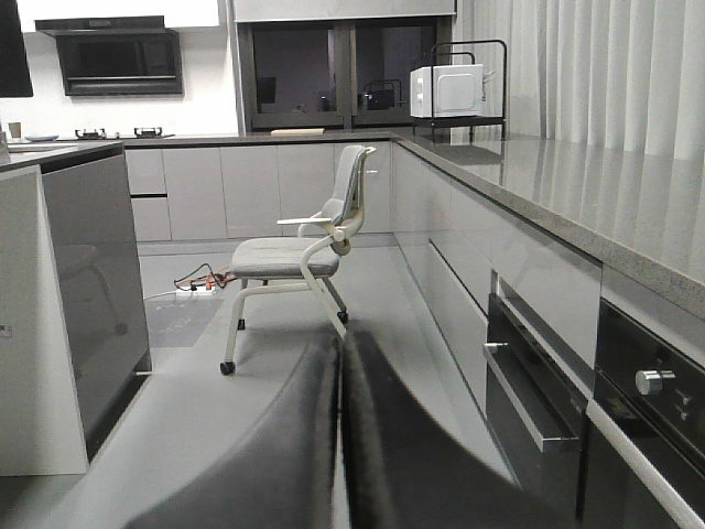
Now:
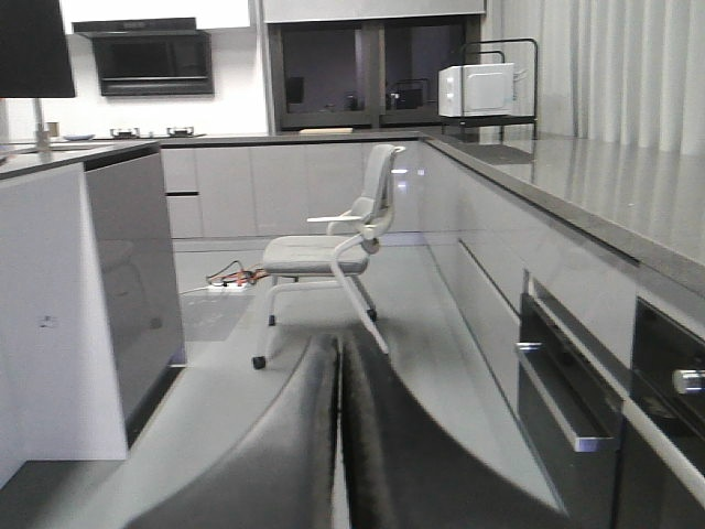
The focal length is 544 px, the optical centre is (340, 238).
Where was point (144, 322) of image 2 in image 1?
[107, 328]
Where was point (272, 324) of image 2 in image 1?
[241, 328]
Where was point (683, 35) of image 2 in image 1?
[646, 37]
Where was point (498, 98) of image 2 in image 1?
[467, 99]
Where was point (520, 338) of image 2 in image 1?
[488, 339]
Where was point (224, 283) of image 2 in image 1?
[192, 287]
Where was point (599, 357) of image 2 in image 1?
[564, 358]
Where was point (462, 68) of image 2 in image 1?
[432, 69]
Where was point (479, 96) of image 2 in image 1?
[449, 97]
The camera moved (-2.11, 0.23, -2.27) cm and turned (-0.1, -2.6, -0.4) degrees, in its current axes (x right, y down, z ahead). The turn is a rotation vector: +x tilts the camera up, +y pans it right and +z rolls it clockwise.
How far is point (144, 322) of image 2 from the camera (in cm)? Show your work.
Match in image 1: (107, 328)
Lens distortion: small
With the camera's turn undone = (107, 328) rotated by (0.1, 2.6, 0.4) degrees = (135, 324)
Parallax in x = 135 - 144 = -9 px, too small to triangulate
Depth ≈ 188.3 cm
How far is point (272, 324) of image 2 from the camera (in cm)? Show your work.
Match in image 1: (241, 328)
Lens distortion: small
With the camera's turn undone = (241, 328) rotated by (0.1, 2.6, 0.4) degrees = (266, 326)
Parallax in x = 266 - 272 = -6 px, too small to triangulate
Depth ≈ 268.3 cm
